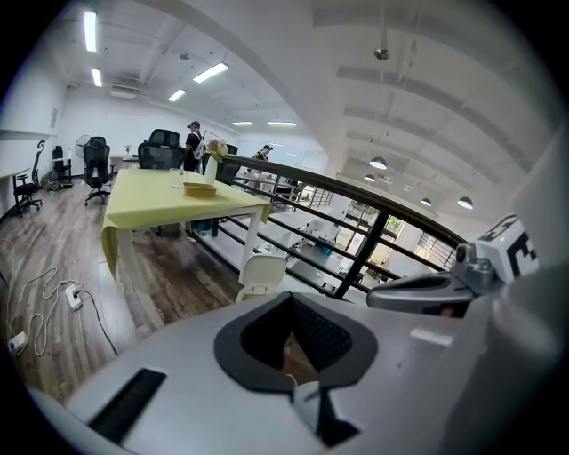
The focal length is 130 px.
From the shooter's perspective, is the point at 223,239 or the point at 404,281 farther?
the point at 223,239

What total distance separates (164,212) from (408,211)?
3.618ft

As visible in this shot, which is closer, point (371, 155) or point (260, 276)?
point (260, 276)

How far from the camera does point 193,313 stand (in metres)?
0.702

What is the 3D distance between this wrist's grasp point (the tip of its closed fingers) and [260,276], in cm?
54.2

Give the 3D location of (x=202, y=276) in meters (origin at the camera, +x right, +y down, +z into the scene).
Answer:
(-0.730, 0.430, 1.010)

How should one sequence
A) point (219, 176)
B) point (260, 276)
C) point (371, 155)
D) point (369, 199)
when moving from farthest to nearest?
point (371, 155) > point (219, 176) > point (369, 199) > point (260, 276)

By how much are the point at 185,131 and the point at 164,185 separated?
216.70 inches

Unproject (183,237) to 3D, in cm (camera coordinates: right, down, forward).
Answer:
(-123.5, 12.6, 137.5)

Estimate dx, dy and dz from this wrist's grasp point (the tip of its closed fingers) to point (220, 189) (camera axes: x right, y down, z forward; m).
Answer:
(-0.444, -0.302, 0.710)

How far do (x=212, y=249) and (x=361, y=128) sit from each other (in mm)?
5050

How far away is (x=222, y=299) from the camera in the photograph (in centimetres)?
89.5

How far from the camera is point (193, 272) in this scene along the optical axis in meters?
1.011

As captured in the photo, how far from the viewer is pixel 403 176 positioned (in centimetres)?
462.3

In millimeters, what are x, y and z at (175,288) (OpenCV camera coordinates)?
(-851, 470, 802)

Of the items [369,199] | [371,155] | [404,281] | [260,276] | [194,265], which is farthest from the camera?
[371,155]

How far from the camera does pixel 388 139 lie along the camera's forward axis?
10.699ft

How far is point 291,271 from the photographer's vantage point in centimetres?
106.1

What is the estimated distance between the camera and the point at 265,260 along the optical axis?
1.827ft

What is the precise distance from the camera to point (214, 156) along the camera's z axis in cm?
70.6

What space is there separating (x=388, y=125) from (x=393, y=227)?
523.3cm

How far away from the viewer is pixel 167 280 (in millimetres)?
826

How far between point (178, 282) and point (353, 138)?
588.4 cm

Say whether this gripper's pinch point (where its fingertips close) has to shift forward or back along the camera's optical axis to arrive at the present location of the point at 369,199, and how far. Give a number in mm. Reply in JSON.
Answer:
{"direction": "forward", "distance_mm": 566}

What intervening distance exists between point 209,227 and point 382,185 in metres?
7.001

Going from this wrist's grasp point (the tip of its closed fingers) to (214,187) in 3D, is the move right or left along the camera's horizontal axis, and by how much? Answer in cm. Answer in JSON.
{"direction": "left", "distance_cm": 37.5}
